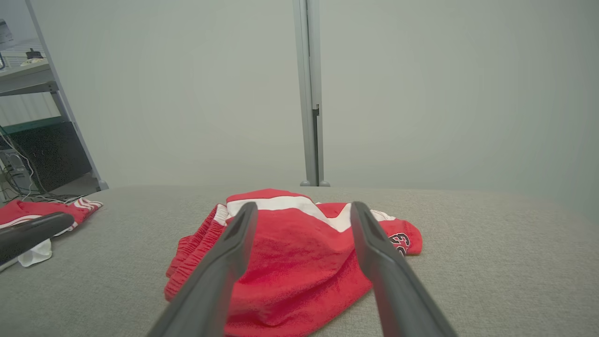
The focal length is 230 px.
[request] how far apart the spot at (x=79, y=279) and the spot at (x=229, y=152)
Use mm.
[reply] 654
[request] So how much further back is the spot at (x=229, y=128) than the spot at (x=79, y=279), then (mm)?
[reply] 563
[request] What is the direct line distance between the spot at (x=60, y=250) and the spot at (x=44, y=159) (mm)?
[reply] 1965
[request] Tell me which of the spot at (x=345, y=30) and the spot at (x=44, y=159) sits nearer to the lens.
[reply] spot at (x=345, y=30)
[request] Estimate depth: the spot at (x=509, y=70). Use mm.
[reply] 595
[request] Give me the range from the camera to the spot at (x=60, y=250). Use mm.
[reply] 340
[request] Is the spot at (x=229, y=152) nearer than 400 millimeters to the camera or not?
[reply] No.
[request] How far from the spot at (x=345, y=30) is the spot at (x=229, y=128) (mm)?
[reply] 491
